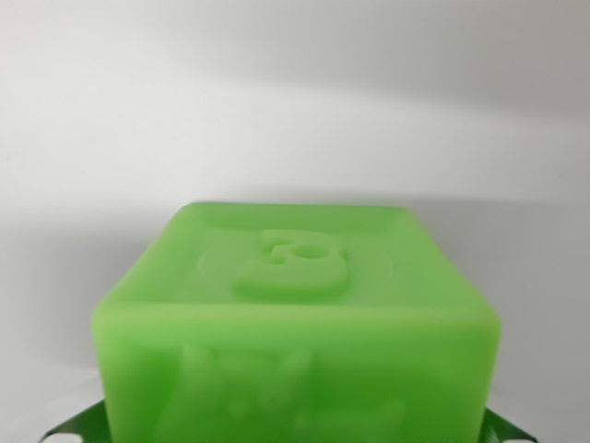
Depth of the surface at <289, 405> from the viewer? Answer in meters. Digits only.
0.076
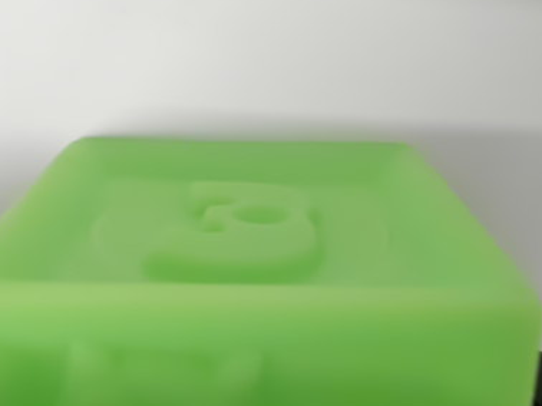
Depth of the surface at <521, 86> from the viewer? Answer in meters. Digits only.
0.110
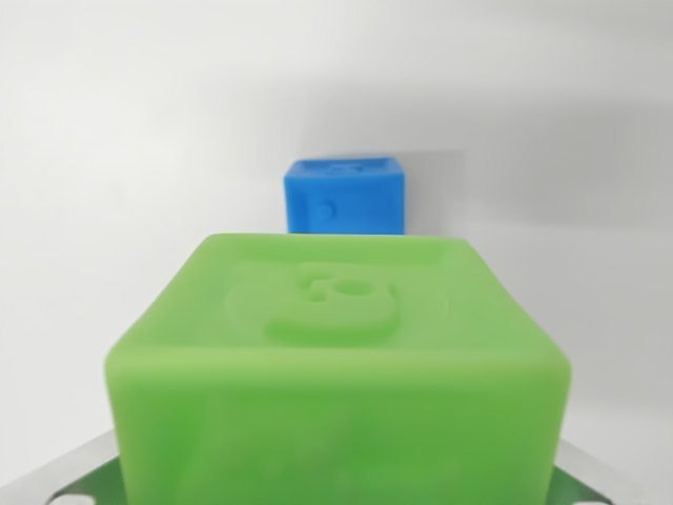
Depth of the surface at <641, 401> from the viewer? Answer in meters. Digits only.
0.318
